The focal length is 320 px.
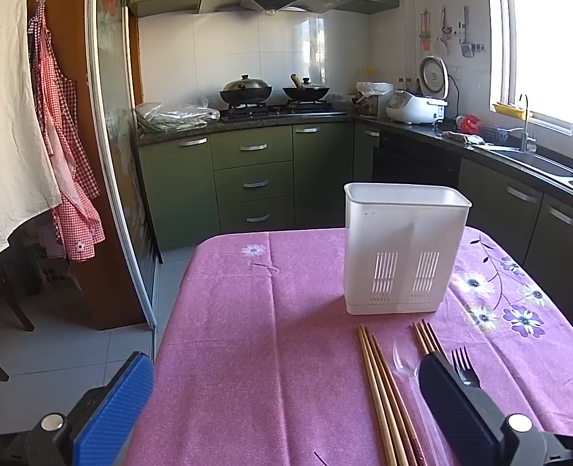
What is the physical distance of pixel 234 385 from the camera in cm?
30.8

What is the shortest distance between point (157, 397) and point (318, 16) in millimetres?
2549

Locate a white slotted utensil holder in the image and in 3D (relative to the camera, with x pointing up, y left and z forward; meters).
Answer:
[405, 251], at (-0.019, -0.137, 0.349)

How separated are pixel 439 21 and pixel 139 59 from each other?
1.975 meters

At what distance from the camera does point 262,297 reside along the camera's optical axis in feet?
1.458

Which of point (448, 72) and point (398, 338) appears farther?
point (448, 72)

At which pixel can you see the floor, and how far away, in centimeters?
[44, 368], 109.9 centimeters

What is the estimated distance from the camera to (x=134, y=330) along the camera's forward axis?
4.513ft

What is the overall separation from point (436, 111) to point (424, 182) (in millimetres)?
509

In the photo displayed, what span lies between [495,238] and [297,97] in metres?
1.493

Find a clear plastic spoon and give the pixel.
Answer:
(411,384)

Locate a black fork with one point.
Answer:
(464,368)

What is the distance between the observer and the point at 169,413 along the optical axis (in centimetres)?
27.1

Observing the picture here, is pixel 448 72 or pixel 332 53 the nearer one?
pixel 448 72

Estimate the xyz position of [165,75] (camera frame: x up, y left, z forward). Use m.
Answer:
(1.096, 0.816, 1.895)

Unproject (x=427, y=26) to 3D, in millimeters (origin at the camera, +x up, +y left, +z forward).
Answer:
(1408, -925, 1659)

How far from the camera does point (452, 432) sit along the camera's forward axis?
73mm

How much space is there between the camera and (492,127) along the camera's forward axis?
1.206m

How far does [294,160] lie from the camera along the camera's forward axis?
1883 mm

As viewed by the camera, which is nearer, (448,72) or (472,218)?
(472,218)

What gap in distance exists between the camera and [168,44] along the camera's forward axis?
181.0 cm

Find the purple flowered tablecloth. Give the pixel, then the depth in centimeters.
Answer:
[268, 368], 32.8 centimeters
